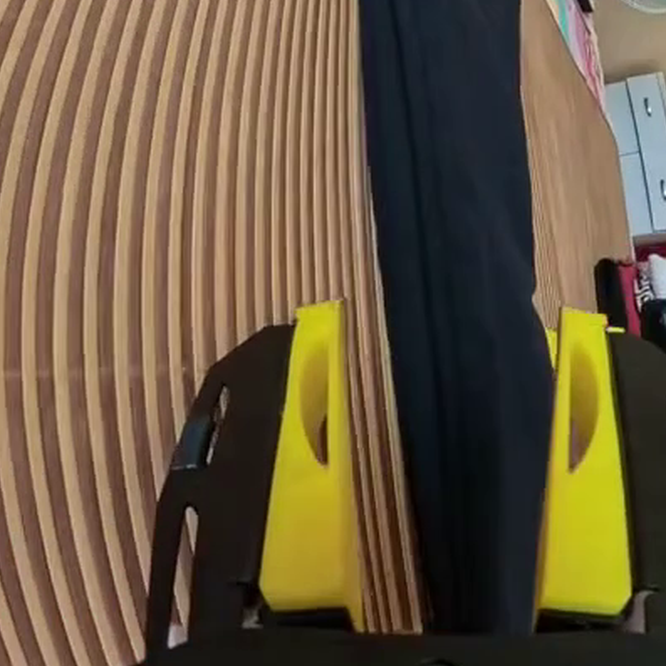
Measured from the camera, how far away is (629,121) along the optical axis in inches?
80.59

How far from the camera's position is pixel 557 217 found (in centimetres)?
64.7

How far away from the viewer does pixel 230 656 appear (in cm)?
5.4

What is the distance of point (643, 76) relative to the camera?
197.1cm

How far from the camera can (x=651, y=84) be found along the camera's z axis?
1.951 metres

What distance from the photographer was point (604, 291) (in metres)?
0.880

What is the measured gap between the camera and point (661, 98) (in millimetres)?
1929

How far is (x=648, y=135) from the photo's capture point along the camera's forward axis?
6.551 ft

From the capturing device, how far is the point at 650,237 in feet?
6.843
